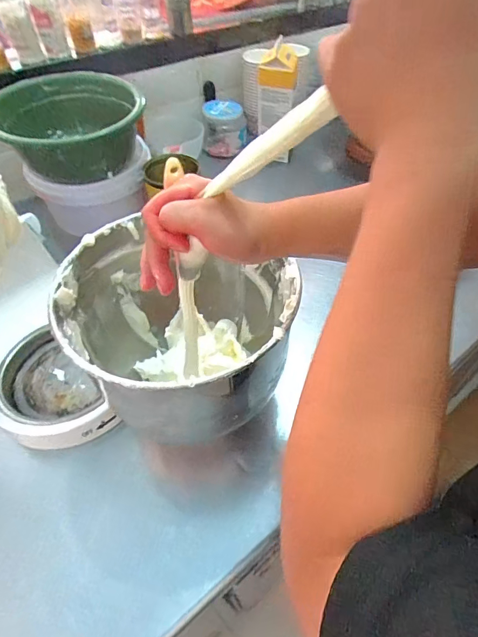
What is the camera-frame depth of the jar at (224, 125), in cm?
92.5
